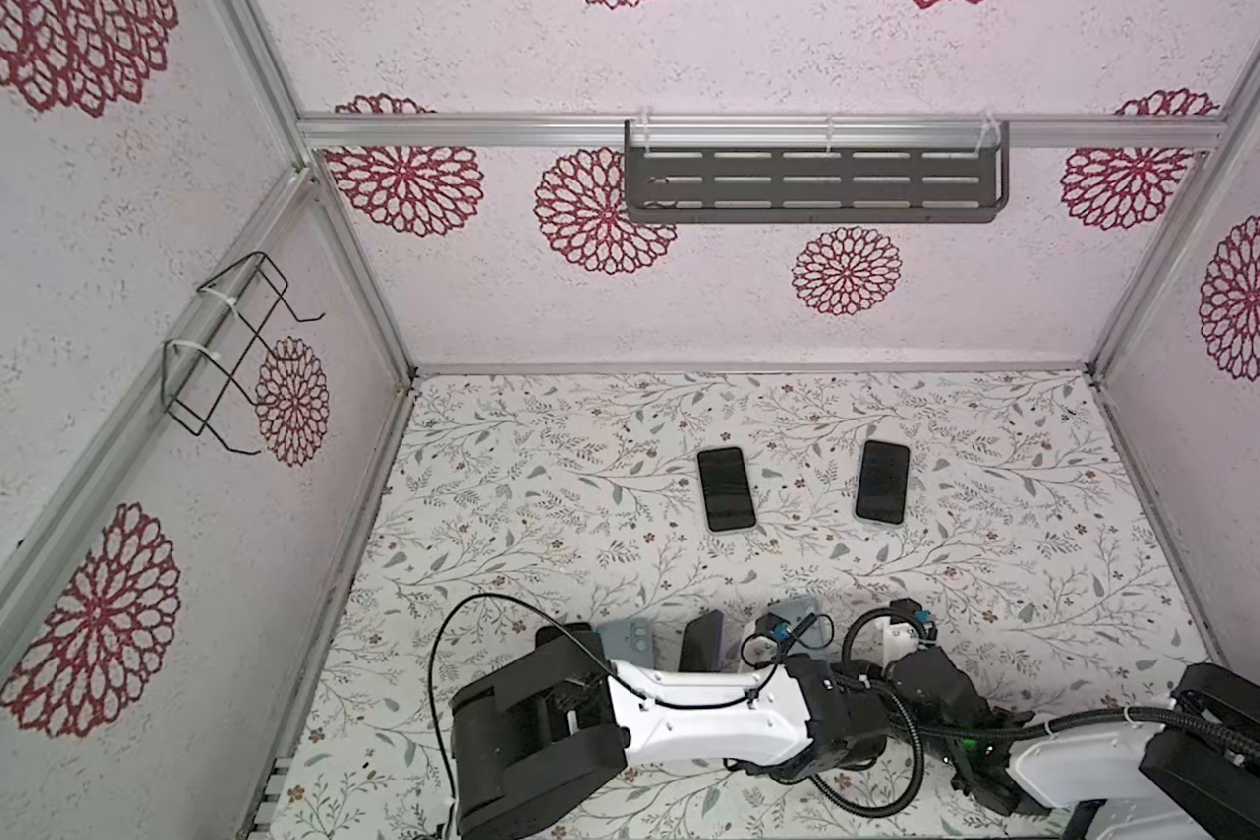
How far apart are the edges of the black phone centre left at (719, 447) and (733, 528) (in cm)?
12.9
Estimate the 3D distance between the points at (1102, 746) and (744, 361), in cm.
85.4
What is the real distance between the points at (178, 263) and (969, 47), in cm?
91.1
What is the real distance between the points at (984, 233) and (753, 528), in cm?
55.3
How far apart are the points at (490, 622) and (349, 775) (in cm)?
22.2
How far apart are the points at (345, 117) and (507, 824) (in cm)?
87.1
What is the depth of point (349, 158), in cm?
98.0
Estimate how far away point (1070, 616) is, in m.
0.958
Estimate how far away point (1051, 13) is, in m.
0.852
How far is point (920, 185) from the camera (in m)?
0.951
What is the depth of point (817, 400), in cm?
120.2
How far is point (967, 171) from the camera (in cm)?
95.1
